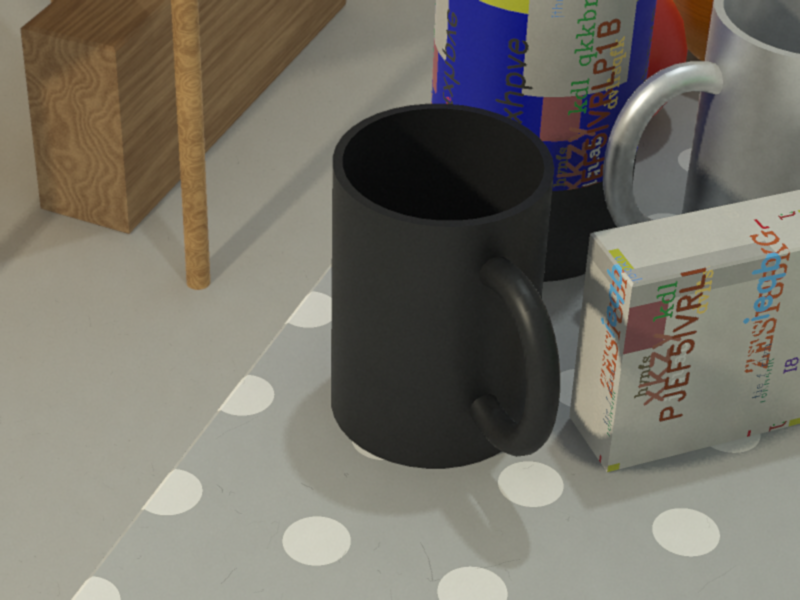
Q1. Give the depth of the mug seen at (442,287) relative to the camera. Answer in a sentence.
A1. Seen from the camera, the mug seen at (442,287) lies at a depth of 21.1 in.

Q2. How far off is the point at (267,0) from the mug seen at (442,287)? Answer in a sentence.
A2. The Euclidean distance from the mug seen at (442,287) to the point at (267,0) measures 74.4 in.

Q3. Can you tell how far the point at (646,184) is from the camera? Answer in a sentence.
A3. Along the camera's viewing axis, the point at (646,184) is 28.1 in out.

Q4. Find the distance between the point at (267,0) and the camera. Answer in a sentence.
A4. Along the camera's viewing axis, the point at (267,0) is 93.6 in out.

